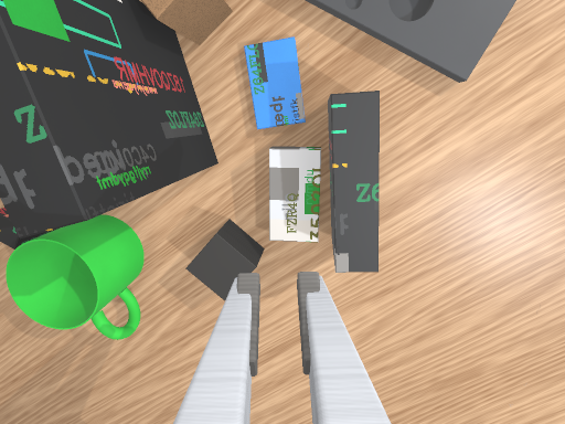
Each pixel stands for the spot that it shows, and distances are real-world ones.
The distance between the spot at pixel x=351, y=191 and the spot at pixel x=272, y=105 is 10.2 centimeters.
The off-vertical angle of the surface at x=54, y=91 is 0°.
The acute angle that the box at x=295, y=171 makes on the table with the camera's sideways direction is 90°.
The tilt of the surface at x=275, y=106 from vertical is 90°.
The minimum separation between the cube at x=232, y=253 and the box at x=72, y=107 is 4.9 centimeters.
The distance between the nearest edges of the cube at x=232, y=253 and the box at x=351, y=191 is 6.1 centimeters.
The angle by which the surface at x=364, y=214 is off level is 0°.
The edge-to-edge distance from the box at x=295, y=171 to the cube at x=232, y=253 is 1.6 centimeters.
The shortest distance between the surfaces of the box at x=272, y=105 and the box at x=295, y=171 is 1.5 centimeters.
